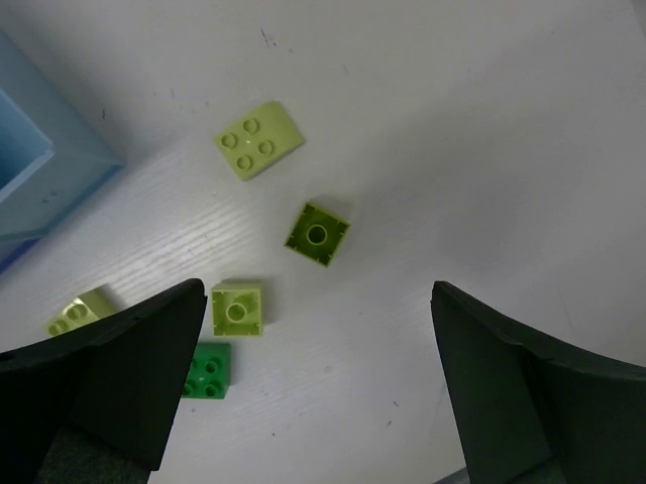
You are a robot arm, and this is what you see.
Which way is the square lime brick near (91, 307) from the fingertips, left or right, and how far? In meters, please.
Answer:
left: 0.148 m
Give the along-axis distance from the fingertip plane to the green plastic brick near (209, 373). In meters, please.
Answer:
0.016 m
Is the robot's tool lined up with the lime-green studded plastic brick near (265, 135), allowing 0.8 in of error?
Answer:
no
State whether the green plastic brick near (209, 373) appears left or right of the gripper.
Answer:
left
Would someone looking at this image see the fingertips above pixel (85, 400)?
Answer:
yes
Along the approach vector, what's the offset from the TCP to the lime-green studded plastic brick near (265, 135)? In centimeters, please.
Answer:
12.3 cm
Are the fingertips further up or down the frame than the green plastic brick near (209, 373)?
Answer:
up
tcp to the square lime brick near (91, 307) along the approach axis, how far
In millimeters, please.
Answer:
45 mm
